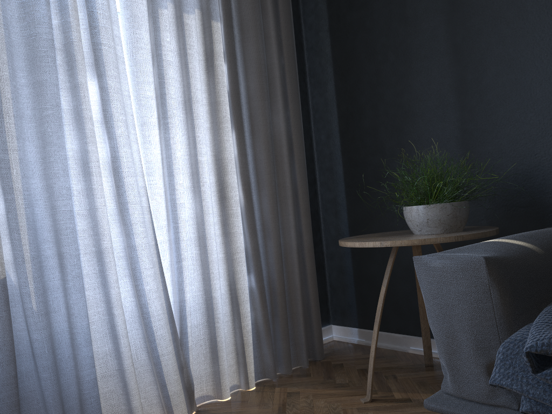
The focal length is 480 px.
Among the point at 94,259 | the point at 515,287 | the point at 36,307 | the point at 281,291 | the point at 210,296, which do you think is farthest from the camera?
the point at 281,291

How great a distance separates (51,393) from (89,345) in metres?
0.17

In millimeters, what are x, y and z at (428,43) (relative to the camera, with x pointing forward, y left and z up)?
(2164, -692, 773)

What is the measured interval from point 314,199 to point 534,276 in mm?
1555

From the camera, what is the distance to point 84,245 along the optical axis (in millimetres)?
1615

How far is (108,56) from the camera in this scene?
1.69m

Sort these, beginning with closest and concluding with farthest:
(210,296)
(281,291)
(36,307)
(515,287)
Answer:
(515,287) < (36,307) < (210,296) < (281,291)

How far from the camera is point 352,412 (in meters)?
1.72

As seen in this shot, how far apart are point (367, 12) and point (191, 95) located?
1066 millimetres

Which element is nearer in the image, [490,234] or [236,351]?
[490,234]

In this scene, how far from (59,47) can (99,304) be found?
0.88 m

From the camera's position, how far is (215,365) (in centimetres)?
195

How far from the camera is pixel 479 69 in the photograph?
6.58 feet

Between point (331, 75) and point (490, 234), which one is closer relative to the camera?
point (490, 234)

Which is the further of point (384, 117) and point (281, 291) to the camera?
point (384, 117)

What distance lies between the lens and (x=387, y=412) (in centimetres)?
169

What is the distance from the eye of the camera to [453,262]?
1196 mm

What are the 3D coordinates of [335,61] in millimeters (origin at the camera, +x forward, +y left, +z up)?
(2566, -320, 821)

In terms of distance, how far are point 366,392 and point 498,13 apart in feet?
5.22

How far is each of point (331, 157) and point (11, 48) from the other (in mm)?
1614

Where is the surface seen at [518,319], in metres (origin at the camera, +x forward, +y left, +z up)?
(1.15, -0.58, -0.25)

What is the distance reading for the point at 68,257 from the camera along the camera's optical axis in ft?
5.06

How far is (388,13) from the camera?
231cm
